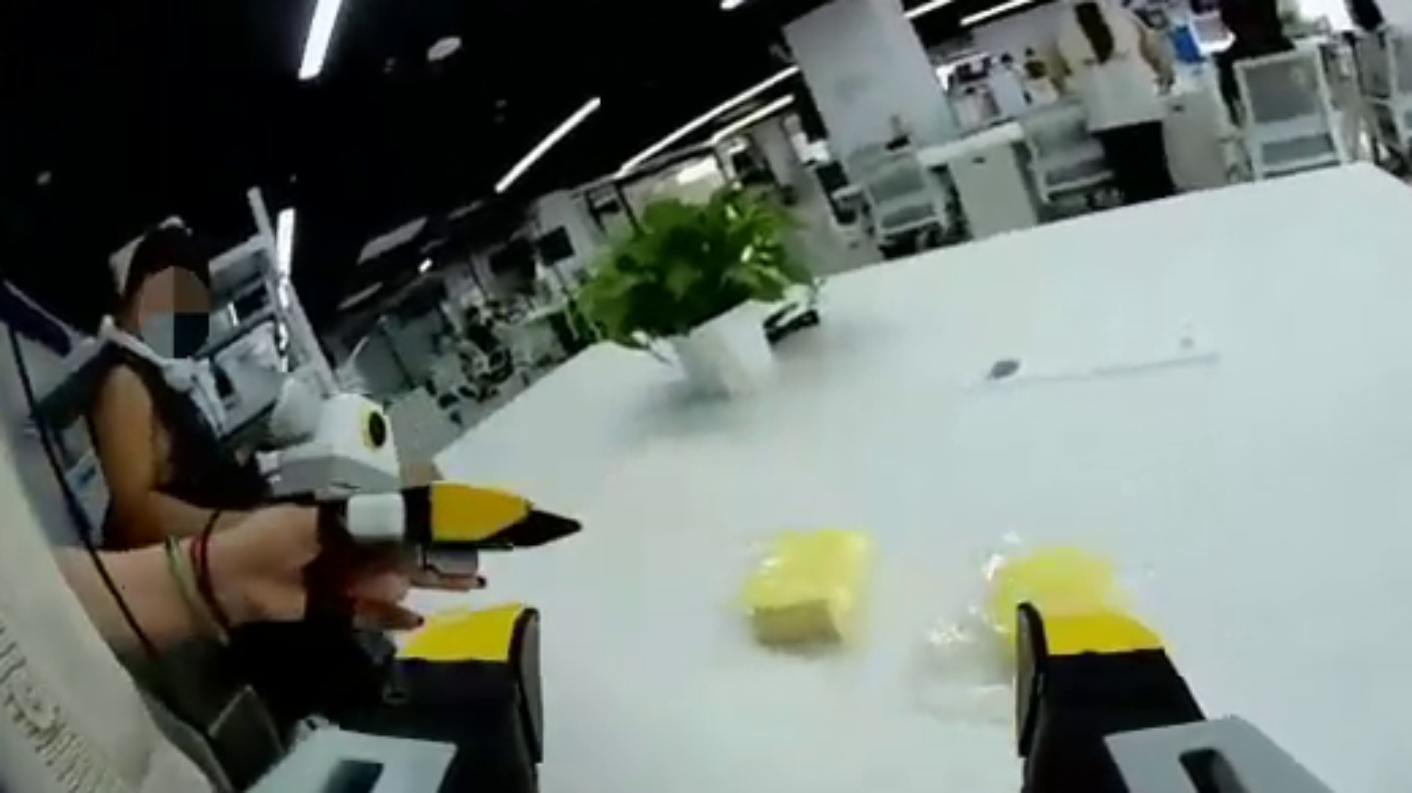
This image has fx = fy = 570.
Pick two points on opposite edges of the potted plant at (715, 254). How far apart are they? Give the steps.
True size ≈ 26.8 cm
Endpoints: (668, 344), (748, 192)
Size in pixels = √((748 - 668)² + (344 - 192)²) = 172 px
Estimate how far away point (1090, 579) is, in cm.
26.4
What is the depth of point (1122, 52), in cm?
199.5
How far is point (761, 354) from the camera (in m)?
0.926
